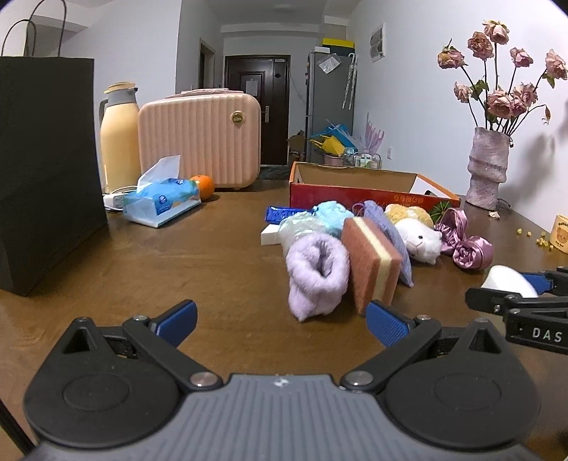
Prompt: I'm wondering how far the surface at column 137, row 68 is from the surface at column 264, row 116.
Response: roughly 2717 millimetres

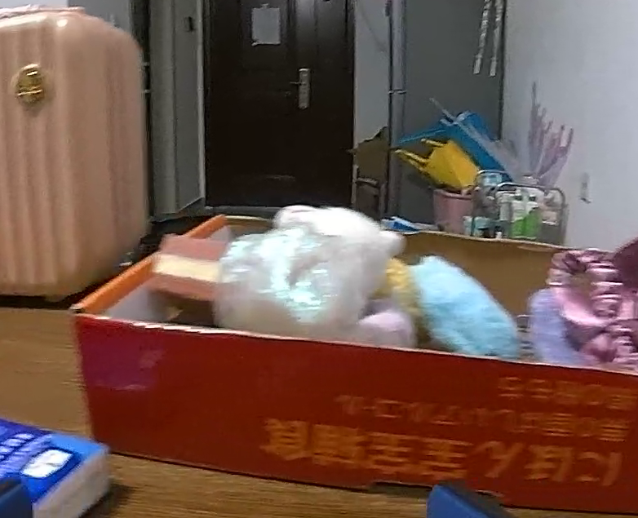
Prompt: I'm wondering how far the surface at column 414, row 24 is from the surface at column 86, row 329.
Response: roughly 2898 millimetres

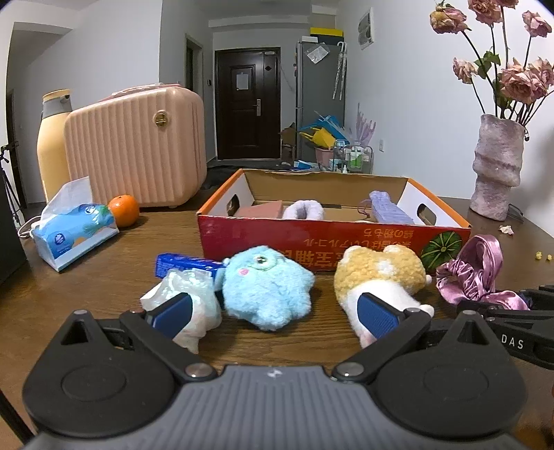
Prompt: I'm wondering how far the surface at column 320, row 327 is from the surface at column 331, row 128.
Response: roughly 2462 millimetres

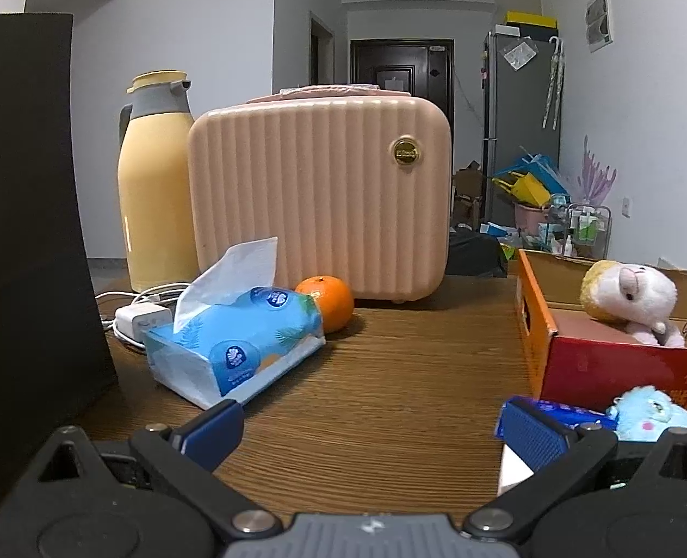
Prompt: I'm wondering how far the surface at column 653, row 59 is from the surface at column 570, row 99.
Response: roughly 1227 millimetres

